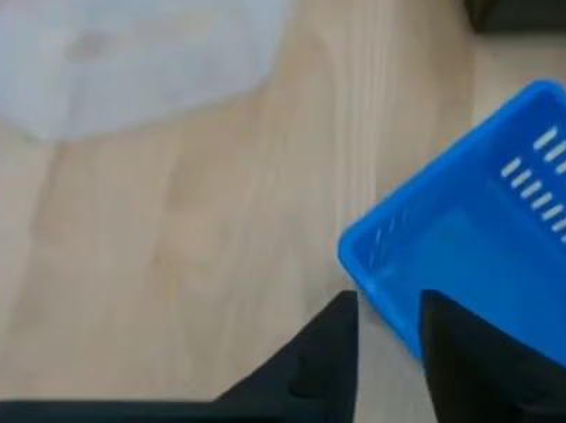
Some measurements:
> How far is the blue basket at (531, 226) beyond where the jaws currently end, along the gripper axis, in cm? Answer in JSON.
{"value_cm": 11.2}
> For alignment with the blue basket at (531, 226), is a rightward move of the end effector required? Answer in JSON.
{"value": true}
